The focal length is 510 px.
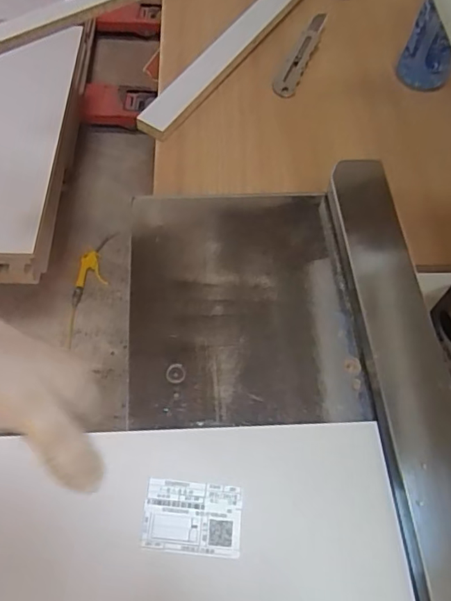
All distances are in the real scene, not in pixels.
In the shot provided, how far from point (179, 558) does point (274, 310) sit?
0.19 m

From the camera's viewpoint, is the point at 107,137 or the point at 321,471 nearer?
the point at 321,471

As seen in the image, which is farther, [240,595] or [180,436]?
[180,436]

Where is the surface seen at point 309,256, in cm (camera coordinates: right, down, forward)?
(6.9, -3.8, 43.0)

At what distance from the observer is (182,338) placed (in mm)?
396

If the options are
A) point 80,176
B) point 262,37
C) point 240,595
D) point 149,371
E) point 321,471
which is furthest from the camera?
point 80,176

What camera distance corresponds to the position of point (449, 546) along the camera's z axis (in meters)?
0.32

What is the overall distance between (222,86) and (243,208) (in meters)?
0.28

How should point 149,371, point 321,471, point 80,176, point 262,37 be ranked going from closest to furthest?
point 321,471 → point 149,371 → point 262,37 → point 80,176

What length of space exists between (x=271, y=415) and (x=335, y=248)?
0.512 feet

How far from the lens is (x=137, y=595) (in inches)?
11.93

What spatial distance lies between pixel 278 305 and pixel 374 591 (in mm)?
196

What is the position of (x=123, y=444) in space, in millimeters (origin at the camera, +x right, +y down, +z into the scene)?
(-67, 92, 339)

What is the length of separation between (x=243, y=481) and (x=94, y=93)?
182.5 centimetres

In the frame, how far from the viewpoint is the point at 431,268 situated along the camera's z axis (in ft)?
1.73

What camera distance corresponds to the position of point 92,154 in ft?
6.02

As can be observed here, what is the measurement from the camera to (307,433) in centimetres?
34.9

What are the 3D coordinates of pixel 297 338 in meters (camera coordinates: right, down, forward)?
(0.054, 0.027, 0.398)

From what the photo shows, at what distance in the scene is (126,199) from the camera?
1.70m

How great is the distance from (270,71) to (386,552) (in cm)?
57.1

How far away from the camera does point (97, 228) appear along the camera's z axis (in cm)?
162.3

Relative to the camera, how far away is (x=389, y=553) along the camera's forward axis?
0.32 meters

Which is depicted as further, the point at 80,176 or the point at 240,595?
the point at 80,176
